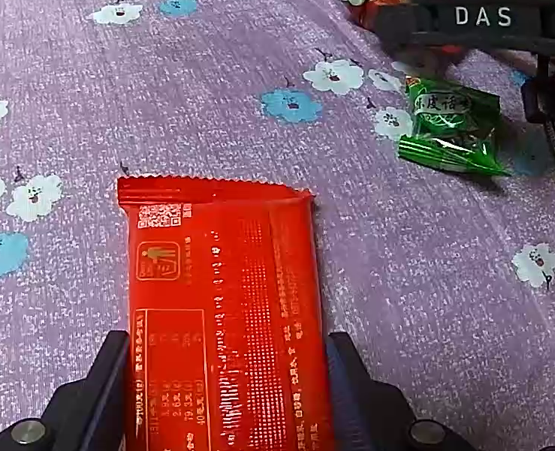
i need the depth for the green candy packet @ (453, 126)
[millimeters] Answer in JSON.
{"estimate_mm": 173}

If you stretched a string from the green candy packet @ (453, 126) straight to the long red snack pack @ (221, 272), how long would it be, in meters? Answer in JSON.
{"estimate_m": 0.112}

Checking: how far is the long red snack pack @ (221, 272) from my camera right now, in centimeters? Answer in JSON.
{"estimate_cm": 12.3}

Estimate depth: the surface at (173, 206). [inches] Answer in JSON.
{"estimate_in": 5.2}

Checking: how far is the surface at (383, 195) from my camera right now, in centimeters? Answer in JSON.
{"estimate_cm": 16.4}

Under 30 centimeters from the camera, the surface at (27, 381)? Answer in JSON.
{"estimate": true}

